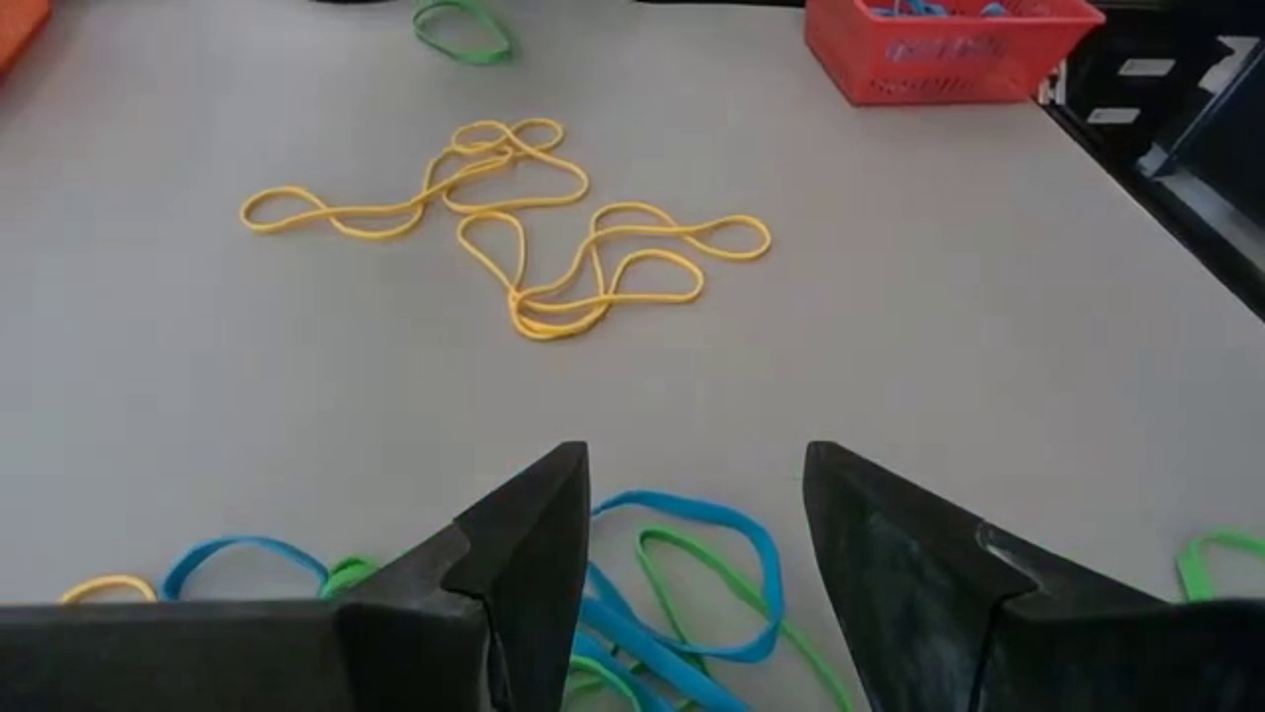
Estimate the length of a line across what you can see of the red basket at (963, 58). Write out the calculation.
Actual span: about 15.1 cm
Opposite edges: (815, 52), (1068, 52)
Span in pixels = 1068 - 815 = 253 px
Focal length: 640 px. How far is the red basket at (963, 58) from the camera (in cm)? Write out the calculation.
Distance from the camera = focal length * actual span / span in pixels = 640 * 15.1 / 253 = 38.2 cm
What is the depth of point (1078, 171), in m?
0.369
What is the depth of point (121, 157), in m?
0.305
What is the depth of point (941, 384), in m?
0.253
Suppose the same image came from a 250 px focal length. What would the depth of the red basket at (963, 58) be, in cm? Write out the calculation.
Distance from the camera = focal length * actual span / span in pixels = 250 * 15.1 / 253 = 14.9 cm
